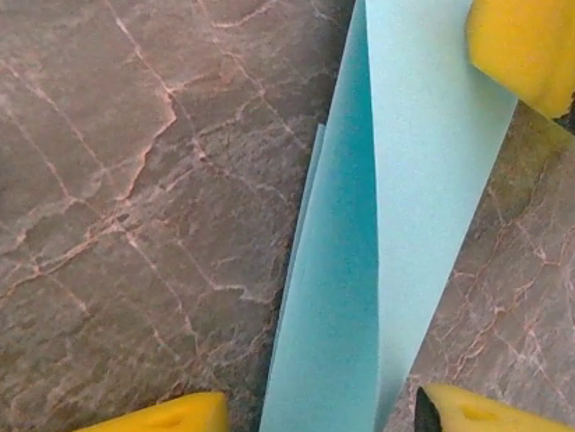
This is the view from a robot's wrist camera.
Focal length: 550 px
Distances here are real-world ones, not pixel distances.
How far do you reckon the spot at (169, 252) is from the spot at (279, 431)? 4.0 cm.
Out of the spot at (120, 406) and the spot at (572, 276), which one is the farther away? The spot at (572, 276).
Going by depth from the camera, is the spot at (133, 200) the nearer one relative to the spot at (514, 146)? Yes.
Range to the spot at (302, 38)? 10.7 cm.
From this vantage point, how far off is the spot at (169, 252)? 9.2 cm.
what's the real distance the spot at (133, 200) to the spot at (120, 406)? 3.3 cm.
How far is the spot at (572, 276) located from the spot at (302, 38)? 11.8 cm.
